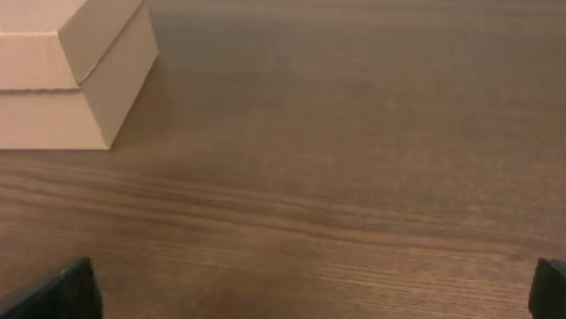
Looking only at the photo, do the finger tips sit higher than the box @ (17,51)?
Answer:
no
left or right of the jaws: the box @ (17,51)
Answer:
left
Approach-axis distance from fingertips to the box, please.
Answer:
approximately 19.5 centimetres
